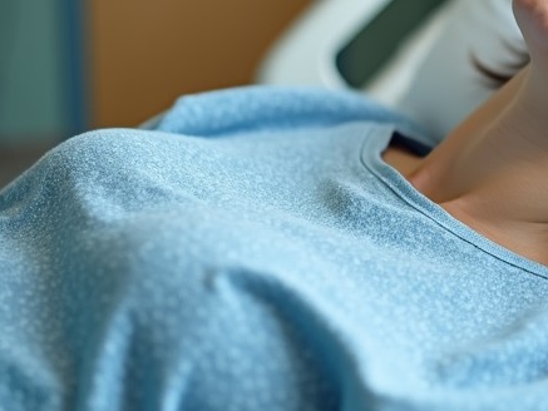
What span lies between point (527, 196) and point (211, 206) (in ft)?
1.15

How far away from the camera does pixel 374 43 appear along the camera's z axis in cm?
524

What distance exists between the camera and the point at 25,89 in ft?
16.2

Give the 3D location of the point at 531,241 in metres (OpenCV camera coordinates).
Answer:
(0.27, 0.04, 1.18)

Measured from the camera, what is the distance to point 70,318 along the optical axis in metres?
0.95

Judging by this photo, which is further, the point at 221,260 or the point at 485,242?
the point at 485,242

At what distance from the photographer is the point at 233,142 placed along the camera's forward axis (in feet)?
4.53

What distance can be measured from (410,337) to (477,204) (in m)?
0.31

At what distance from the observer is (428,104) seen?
166 centimetres

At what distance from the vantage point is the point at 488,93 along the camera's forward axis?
5.05ft

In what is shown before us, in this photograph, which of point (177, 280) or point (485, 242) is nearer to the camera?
point (177, 280)

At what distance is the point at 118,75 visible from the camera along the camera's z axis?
505 centimetres

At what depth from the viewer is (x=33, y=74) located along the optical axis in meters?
4.95

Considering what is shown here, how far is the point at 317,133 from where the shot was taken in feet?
4.66

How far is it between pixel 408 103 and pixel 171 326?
94 cm

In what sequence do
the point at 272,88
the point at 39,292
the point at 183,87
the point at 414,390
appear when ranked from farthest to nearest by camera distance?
the point at 183,87, the point at 272,88, the point at 39,292, the point at 414,390

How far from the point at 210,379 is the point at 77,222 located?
0.24 m

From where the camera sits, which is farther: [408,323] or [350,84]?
[350,84]

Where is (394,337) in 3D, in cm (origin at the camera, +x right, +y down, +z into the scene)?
(10, 11, 91)

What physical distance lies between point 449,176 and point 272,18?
13.1 feet

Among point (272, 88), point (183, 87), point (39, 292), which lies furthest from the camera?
point (183, 87)

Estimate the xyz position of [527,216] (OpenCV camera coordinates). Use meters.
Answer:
(0.27, 0.01, 1.18)

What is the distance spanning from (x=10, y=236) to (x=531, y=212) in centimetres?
53
